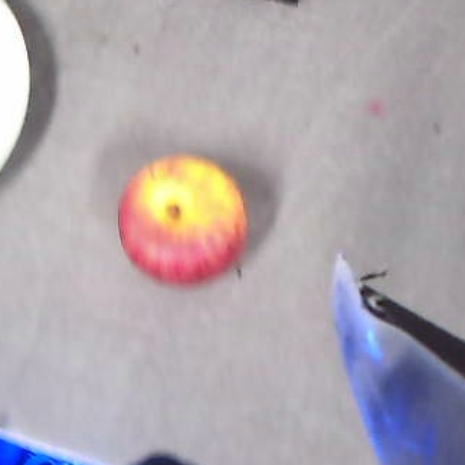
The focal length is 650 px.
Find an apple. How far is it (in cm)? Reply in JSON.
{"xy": [183, 222], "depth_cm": 33.9}
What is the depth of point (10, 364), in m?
0.390
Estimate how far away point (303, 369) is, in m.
0.367
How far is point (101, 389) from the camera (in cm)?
37.9
